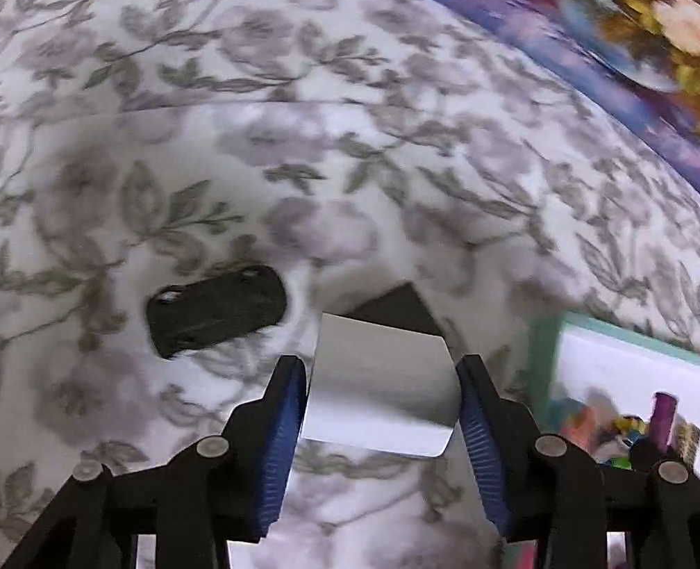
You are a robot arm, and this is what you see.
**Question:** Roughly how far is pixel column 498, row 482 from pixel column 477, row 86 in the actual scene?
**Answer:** Roughly 33.4 cm in a straight line.

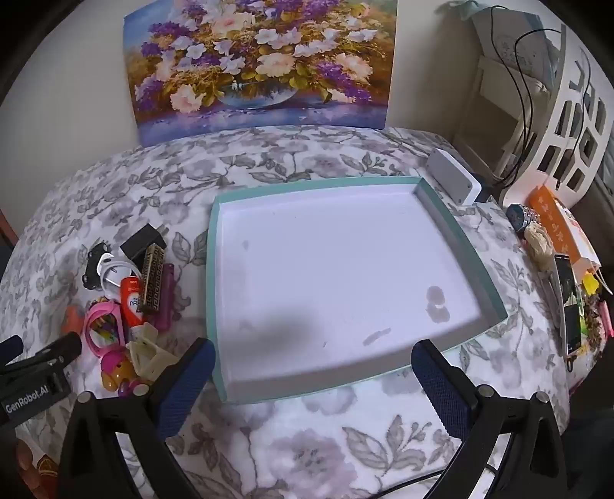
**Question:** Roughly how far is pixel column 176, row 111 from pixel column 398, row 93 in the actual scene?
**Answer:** Roughly 52.0 cm in a straight line.

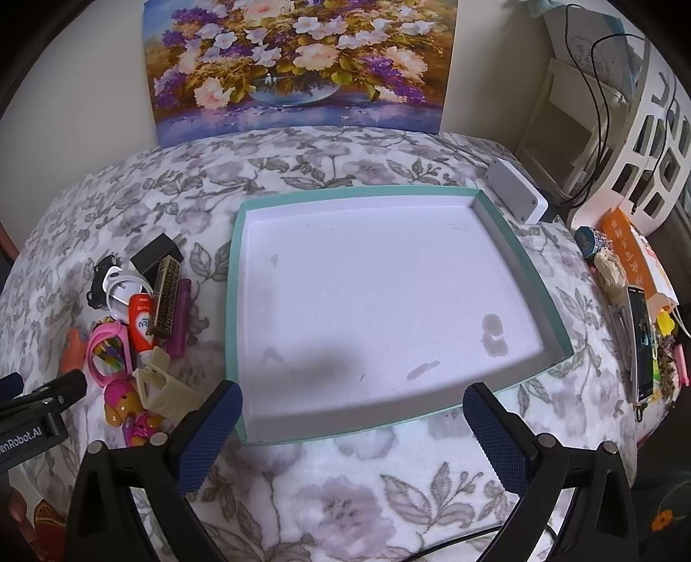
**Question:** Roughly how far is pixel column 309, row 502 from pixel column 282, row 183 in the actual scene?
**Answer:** Roughly 34.3 cm in a straight line.

